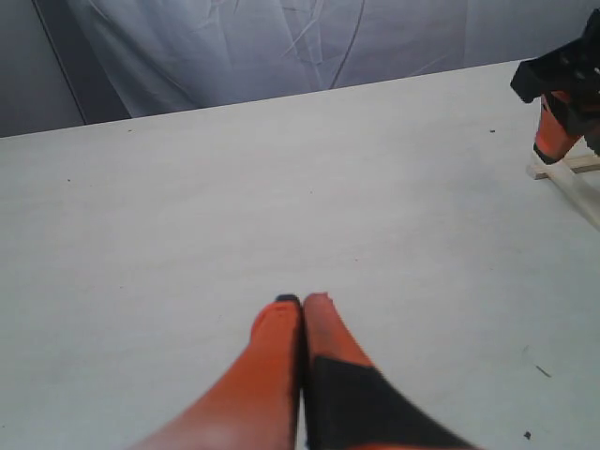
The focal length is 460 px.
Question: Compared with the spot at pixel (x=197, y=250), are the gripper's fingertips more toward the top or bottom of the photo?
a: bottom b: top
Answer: a: bottom

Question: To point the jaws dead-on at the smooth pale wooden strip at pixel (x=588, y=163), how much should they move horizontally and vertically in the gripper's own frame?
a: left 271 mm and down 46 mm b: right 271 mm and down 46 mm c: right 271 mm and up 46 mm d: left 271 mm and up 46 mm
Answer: b: right 271 mm and down 46 mm

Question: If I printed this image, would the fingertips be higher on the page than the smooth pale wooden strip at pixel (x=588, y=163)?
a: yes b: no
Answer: b: no

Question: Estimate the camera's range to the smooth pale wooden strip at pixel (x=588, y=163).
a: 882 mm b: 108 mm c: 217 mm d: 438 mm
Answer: d: 438 mm

